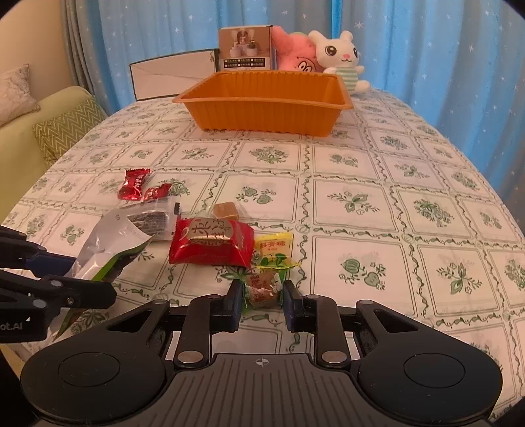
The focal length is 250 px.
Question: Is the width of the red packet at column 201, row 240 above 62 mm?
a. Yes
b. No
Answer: b

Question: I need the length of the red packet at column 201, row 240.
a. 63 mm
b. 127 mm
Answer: a

